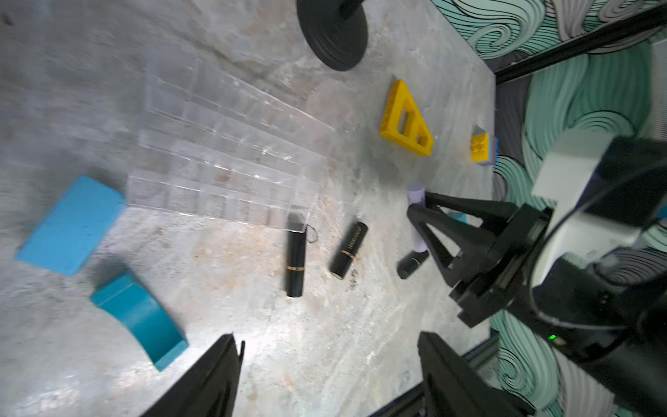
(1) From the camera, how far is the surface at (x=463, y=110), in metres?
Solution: 0.567 m
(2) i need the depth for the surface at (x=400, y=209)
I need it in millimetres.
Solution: 415 mm
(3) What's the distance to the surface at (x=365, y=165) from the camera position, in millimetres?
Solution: 361 mm
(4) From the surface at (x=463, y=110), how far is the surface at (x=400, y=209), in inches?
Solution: 13.3 in
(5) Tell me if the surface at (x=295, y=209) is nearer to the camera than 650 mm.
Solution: yes
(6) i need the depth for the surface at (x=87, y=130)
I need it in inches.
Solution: 7.0 in
